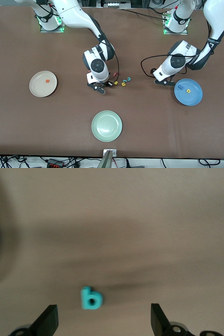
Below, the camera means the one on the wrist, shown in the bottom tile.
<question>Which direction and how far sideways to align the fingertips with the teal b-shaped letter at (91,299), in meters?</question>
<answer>0.02 left</answer>
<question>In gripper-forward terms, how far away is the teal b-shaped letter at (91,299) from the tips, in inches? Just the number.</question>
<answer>2</answer>
